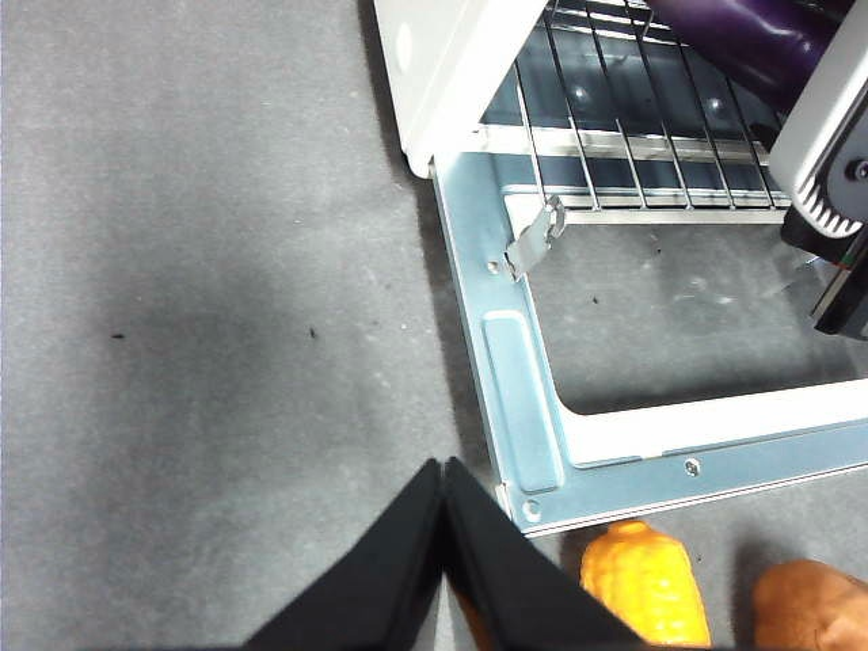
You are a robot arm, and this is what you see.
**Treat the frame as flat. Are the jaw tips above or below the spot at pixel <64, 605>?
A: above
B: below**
A

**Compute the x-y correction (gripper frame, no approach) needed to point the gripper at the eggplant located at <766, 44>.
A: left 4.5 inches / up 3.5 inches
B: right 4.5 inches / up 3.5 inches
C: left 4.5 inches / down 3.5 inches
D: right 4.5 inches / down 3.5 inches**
B

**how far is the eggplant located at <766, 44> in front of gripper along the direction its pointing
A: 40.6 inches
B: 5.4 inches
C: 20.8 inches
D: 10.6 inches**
B

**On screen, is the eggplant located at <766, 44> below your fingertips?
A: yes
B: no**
B

